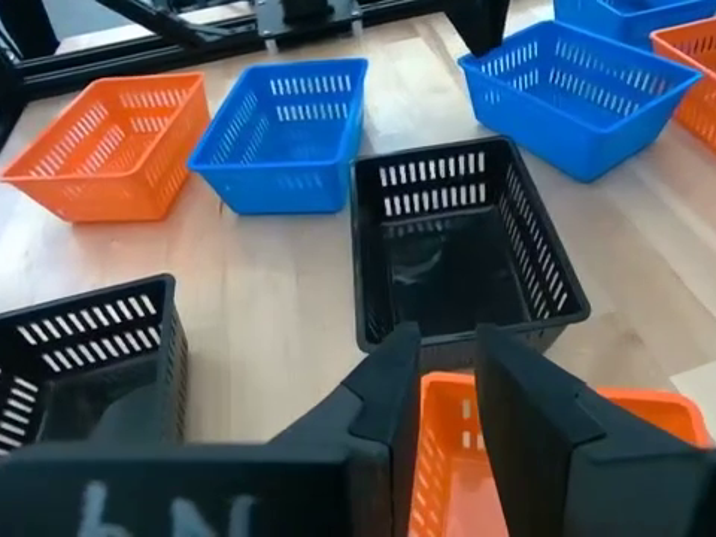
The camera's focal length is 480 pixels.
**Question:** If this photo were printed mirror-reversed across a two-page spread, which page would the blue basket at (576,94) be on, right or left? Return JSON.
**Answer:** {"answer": "left"}

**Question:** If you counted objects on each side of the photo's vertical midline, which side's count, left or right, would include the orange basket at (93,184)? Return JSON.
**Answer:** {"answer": "left"}

